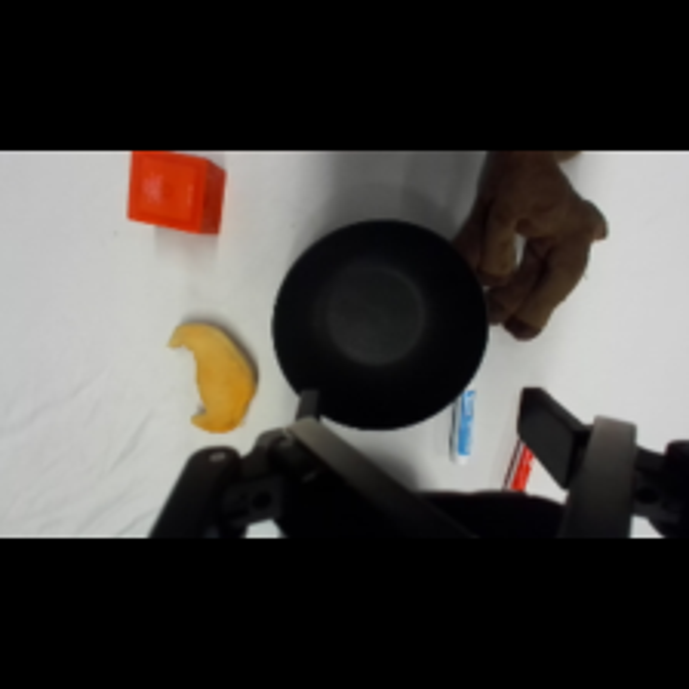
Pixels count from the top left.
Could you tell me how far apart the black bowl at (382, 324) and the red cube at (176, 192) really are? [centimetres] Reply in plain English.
Close to 20.4 centimetres.
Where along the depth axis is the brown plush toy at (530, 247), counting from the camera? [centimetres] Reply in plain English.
Roughly 33.2 centimetres.
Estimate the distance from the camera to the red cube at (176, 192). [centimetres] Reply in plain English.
The depth is 28.3 centimetres.
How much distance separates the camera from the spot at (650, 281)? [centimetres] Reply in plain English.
35.9 centimetres.
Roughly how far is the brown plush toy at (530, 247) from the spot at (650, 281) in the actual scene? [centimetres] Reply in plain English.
Somewhere around 13.5 centimetres.
